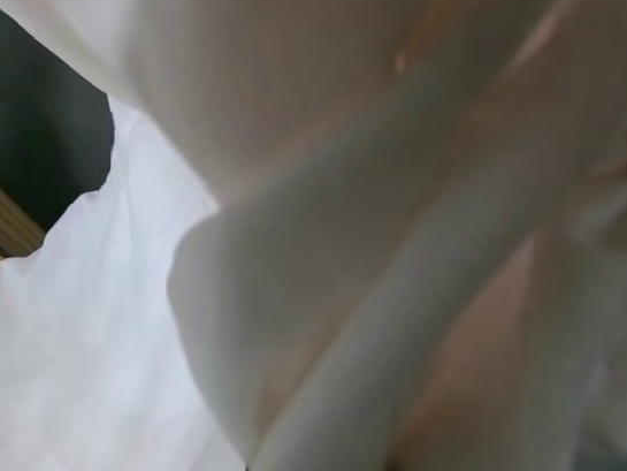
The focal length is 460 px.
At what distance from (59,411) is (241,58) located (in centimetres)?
21.0

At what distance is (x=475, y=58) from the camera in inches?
2.45

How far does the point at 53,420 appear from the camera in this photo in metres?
0.210

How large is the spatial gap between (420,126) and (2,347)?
255 mm

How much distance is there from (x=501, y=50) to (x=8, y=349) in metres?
0.264

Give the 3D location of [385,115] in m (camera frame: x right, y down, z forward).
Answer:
(0.010, -0.017, 0.065)

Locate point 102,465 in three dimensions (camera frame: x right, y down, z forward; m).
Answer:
(-0.093, 0.102, 0.198)

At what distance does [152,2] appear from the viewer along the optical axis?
0.082m

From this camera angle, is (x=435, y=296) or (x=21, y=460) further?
(x=21, y=460)

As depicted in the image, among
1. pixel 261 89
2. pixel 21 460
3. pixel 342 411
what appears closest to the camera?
pixel 342 411

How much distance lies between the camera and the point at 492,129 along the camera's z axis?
2.44 inches

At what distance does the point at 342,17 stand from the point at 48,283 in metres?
0.246

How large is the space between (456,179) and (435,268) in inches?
0.54

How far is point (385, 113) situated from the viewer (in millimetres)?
65

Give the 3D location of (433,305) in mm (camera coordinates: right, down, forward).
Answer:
(15, 9, 55)

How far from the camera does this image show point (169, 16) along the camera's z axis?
8.0 centimetres

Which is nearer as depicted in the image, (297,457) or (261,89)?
(297,457)

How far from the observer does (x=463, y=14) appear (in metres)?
0.065

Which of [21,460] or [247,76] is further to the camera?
[21,460]

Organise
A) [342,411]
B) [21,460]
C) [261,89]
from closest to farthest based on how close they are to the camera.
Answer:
[342,411] < [261,89] < [21,460]

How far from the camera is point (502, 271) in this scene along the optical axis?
69mm

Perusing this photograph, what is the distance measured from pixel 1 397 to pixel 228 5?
23.4 cm

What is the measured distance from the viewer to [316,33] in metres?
0.068
